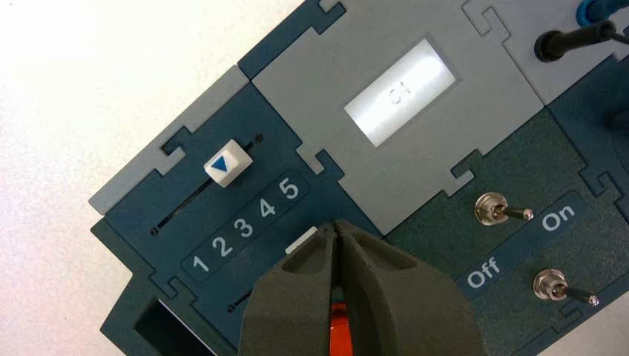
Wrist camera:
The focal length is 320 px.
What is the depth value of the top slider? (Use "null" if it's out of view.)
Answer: About 141 millimeters
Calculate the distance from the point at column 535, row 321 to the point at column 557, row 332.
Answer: About 15 millimeters
